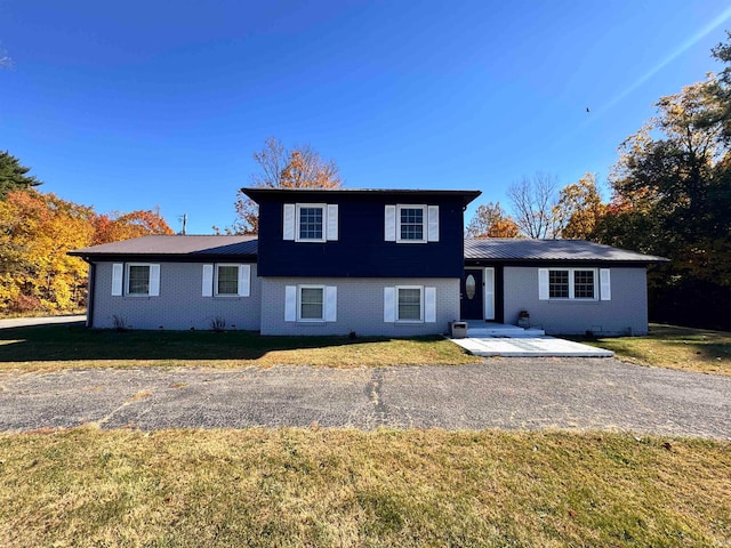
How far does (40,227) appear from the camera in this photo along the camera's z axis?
19.6 metres

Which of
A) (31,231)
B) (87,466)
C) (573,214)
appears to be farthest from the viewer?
(573,214)

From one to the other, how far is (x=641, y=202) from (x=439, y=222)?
1855cm

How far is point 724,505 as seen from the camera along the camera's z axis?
8.85 feet

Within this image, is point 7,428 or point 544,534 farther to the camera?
point 7,428

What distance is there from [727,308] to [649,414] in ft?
67.6

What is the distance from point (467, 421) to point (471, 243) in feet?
39.2

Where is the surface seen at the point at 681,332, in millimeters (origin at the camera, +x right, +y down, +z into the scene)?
(13594, 2532, 13578)

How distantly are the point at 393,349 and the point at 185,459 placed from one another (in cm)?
652

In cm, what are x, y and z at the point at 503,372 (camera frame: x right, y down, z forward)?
(301, 216, 689)

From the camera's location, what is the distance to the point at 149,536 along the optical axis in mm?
2295

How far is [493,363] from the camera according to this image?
304 inches

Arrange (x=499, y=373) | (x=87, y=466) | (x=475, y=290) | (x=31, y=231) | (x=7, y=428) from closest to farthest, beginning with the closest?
(x=87, y=466) < (x=7, y=428) < (x=499, y=373) < (x=475, y=290) < (x=31, y=231)

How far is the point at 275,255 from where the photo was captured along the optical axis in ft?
37.4

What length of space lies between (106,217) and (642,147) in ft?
142

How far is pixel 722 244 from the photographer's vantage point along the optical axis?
54.8 feet

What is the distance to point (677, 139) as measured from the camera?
64.2ft

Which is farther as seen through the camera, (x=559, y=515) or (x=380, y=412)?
(x=380, y=412)

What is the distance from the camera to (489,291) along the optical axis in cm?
1337

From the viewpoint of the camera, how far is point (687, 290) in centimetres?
1877

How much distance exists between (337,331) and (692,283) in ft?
70.3

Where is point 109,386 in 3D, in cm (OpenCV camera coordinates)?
(-472, 207, 580)

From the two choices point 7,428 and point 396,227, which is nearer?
point 7,428
